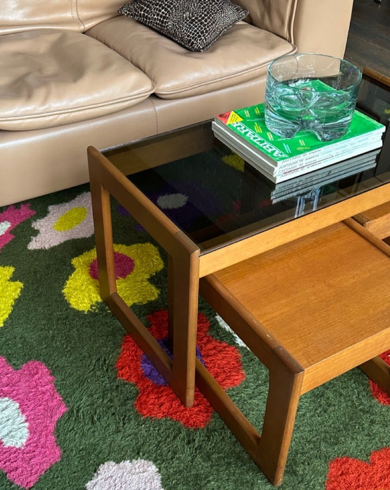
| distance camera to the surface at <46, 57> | 2.52 metres |
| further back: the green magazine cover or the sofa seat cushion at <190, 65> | The sofa seat cushion |
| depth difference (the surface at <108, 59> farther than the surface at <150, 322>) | 0.37 metres |
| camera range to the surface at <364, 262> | 1.86 metres |
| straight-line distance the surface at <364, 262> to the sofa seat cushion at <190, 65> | 0.91 metres |
